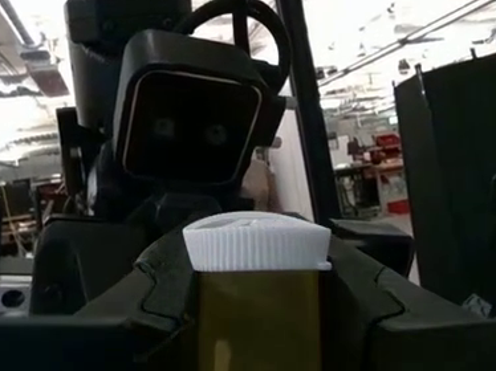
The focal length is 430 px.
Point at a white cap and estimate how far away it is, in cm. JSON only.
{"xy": [242, 240], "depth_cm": 7.4}
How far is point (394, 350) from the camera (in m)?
0.06
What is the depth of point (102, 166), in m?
0.14
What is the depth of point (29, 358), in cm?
3.5
